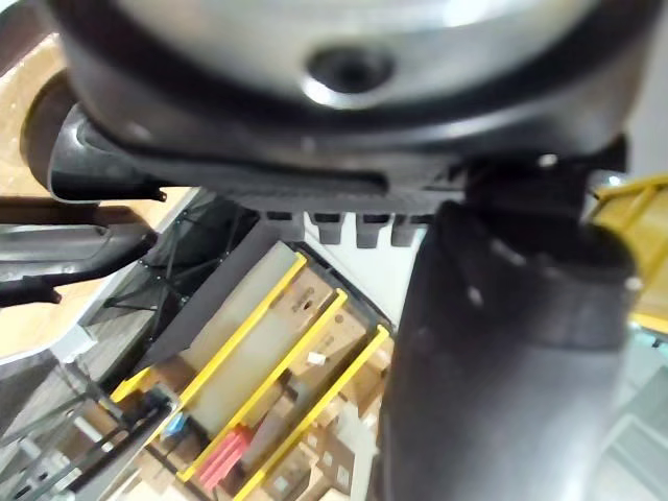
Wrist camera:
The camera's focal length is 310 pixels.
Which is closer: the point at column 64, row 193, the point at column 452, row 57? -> The point at column 452, row 57 is the nearer one.
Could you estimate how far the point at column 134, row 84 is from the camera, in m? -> 0.042 m.
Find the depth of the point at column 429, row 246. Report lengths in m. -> Maybe 0.053 m.
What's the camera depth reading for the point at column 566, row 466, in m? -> 0.044 m.
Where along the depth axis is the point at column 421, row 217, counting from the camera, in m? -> Around 0.095 m.
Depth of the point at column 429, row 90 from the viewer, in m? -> I'd estimate 0.041 m.
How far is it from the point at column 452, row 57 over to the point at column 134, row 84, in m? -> Best guess: 0.042 m.
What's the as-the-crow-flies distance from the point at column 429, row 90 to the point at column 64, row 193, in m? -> That's roughly 0.452 m.
